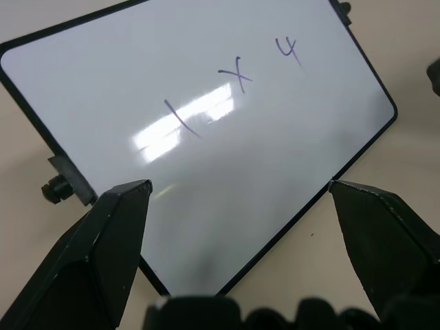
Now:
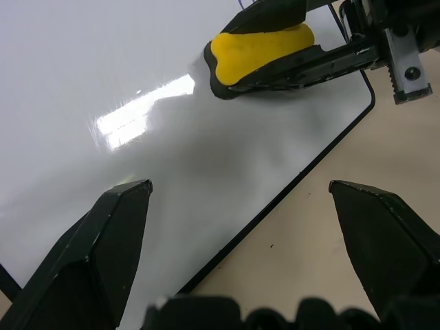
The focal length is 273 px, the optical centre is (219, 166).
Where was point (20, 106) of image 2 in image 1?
[130, 137]
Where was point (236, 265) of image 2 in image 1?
[282, 252]
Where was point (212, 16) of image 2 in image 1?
[254, 58]
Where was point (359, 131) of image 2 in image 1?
[383, 141]
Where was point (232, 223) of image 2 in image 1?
[277, 219]
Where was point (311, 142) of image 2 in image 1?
[340, 153]
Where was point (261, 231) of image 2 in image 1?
[301, 226]
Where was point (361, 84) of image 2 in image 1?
[383, 100]
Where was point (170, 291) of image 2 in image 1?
[233, 270]
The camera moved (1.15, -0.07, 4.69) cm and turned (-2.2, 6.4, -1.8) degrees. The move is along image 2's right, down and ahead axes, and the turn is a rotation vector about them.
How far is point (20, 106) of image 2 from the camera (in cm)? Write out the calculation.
Match in image 1: (130, 137)
Lens distortion: small
Without the rotation = (130, 137) rotated by (2.2, -6.4, 1.8) degrees = (95, 121)
Shift in x = 95 - 20 = 75 px
Pixels from centre = 95 - 219 = -124 px
Depth = (focal length × move right - pixels from centre × move ahead) / shift = (273 × 1.15 - (-124) × 4.69) / 75 = (313.95 - (-581.56)) / 75 = 895.51 / 75 = 11.9 cm
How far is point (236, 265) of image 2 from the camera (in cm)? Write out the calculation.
Match in image 1: (282, 252)
Lens distortion: small
Without the rotation = (282, 252) rotated by (2.2, -6.4, 1.8) degrees = (248, 241)
Shift in y = 241 - 265 = -24 px
Pixels from centre = 241 - 166 = 75 px
Depth = (focal length × move down - pixels from centre × move ahead) / shift = (273 × (-0.07) - 75 × 4.69) / (-24) = (-19.11 - 351.75) / (-24) = -370.86 / (-24) = 15.5 cm
